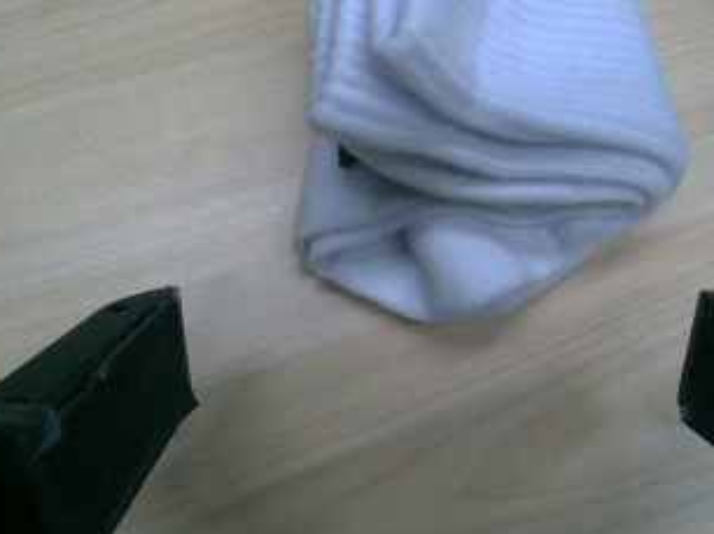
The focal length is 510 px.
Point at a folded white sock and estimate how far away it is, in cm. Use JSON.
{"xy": [488, 152], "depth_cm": 8.8}
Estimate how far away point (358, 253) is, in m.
0.109
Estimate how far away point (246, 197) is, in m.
0.120
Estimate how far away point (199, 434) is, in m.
0.106
